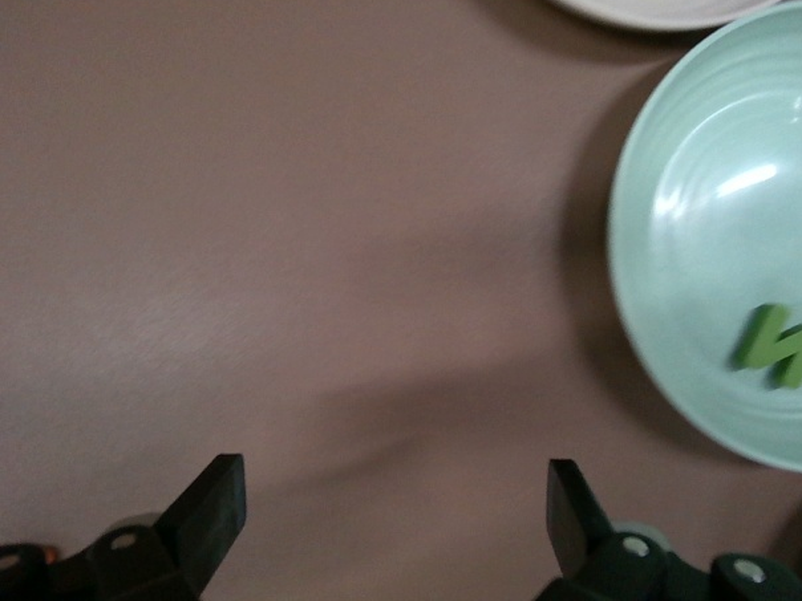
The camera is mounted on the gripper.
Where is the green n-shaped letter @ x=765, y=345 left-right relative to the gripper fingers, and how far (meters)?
I need to move sideways to line up with the green n-shaped letter @ x=765, y=345, and the move is 0.16 m to the right.
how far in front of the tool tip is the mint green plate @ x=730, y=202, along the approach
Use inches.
Measured along the approach axis, the fingertips are short of the mint green plate @ x=730, y=202 by 3 in.
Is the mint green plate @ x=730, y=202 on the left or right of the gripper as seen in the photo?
In this image, the mint green plate @ x=730, y=202 sits on the gripper's right.
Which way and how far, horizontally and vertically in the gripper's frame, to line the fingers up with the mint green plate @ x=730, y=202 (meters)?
The in-plane displacement from the gripper axis to the mint green plate @ x=730, y=202 amounts to 0.15 m to the right and 0.10 m up.
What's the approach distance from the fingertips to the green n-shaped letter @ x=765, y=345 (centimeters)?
The approach depth from the fingertips to the green n-shaped letter @ x=765, y=345 is about 6 cm.
